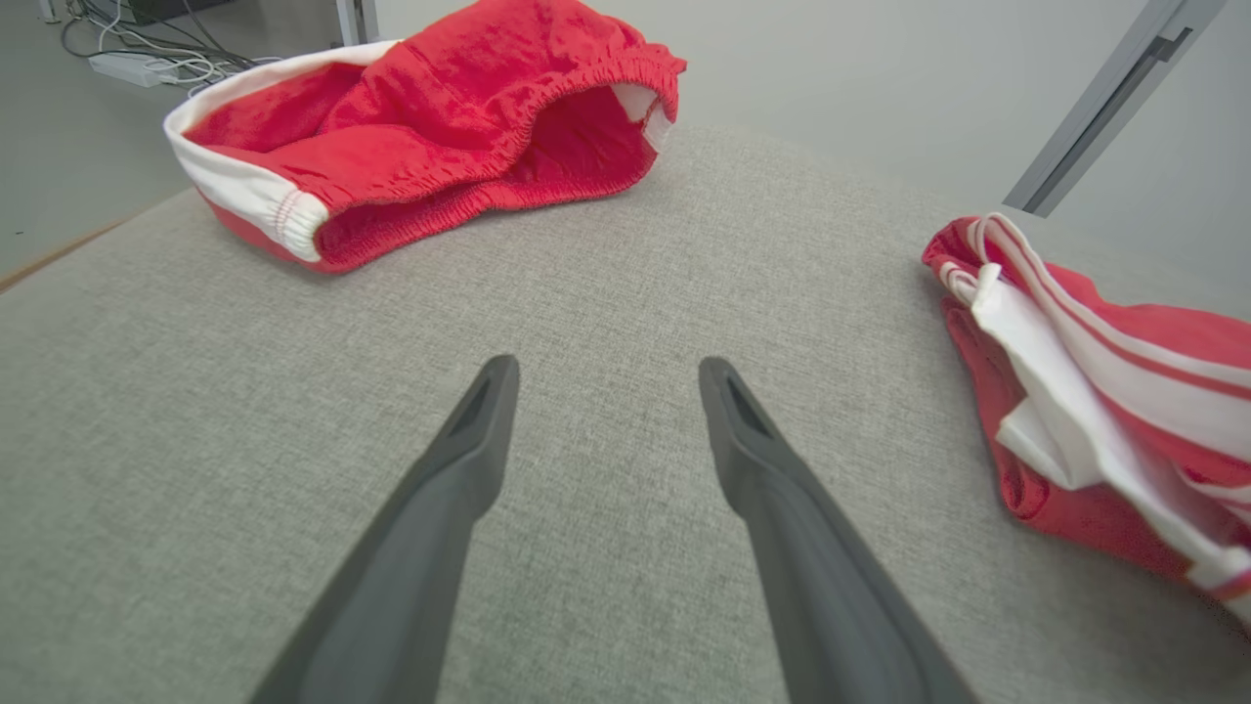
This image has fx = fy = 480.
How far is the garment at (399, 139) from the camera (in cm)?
19.8
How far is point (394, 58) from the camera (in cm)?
23.8
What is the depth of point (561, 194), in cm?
24.4
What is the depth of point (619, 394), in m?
0.170
